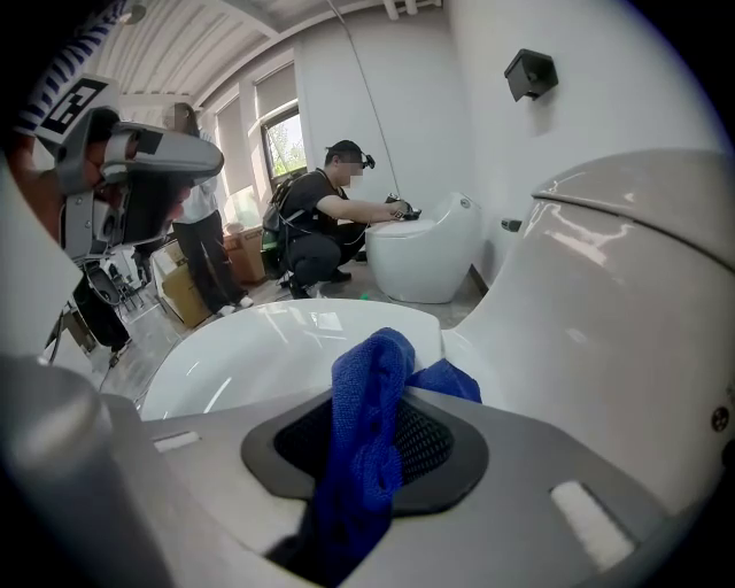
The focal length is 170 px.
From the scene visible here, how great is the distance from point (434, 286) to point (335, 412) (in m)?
0.967

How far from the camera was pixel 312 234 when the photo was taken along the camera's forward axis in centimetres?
92.3

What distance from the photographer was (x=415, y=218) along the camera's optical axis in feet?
3.352

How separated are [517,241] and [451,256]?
2.330ft

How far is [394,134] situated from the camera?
1190 millimetres

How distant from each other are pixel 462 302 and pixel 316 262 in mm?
889

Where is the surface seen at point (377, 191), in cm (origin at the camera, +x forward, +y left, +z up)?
(149.8, -9.3, 99.6)

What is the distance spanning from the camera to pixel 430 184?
131.8cm

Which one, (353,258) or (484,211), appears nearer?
(484,211)

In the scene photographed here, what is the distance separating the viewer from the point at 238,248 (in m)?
1.402

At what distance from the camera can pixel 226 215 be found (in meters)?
2.238

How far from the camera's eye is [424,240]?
0.821m

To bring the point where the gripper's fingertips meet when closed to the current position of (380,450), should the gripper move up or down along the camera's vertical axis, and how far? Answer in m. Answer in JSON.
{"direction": "down", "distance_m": 0.027}

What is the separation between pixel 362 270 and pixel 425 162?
44.53 inches

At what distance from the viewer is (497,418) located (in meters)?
0.053

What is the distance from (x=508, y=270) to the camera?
7.46 inches

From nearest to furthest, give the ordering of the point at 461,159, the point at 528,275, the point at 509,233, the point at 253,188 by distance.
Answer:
the point at 528,275, the point at 509,233, the point at 461,159, the point at 253,188

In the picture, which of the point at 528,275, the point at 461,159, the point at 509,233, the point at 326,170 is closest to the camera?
the point at 528,275

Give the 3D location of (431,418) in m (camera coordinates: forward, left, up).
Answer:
(0.063, -0.027, -0.053)

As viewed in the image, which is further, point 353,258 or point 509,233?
point 353,258

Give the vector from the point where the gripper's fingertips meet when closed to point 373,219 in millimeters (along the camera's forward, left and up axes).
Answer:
(850, -44, 495)

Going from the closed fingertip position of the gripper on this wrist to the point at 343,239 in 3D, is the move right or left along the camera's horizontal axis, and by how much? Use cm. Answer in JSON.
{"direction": "left", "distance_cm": 15.6}

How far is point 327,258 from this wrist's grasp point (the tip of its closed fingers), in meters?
0.766

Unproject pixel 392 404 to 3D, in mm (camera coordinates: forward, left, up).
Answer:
(82, -13, -57)

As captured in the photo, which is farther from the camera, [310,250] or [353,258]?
[353,258]

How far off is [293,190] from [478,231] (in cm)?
104.5

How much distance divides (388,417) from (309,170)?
2110 mm
